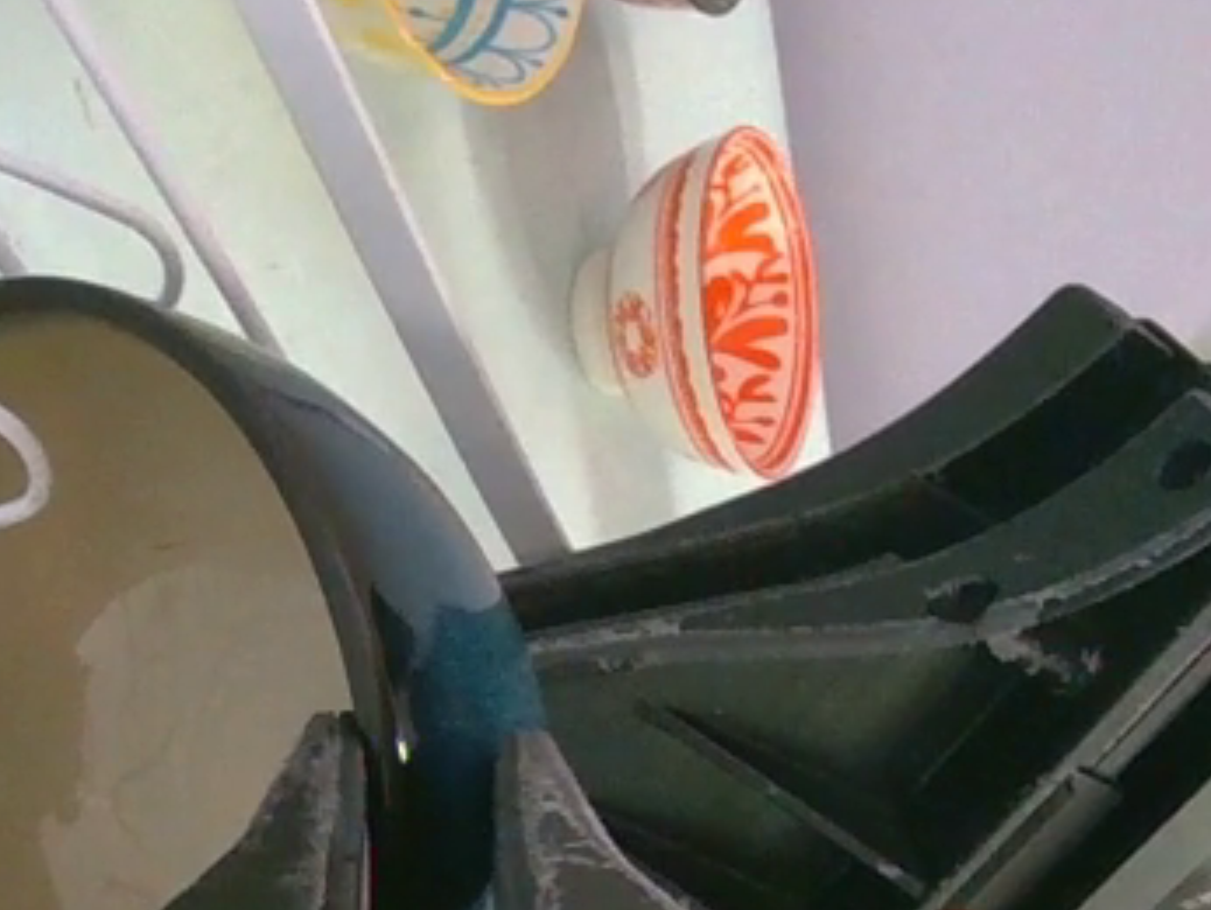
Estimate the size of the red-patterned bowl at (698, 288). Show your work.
True span ≈ 9.5 cm
Edges: (694, 148), (694, 456)
Span in pixels = 456 − 148 = 308 px
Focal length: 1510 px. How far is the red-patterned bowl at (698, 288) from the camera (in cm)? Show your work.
Distance from the camera = focal length × true span / span in pixels = 1510 × 9.5 / 308 = 46.6 cm
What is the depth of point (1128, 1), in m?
0.67
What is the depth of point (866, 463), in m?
0.23
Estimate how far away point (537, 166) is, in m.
0.48
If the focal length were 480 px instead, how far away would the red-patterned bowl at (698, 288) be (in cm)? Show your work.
Distance from the camera = focal length × true span / span in pixels = 480 × 9.5 / 308 = 14.8 cm
